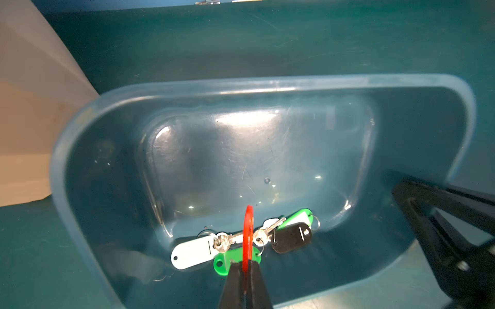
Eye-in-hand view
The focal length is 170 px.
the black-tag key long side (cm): 4.6
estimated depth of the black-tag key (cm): 19.3
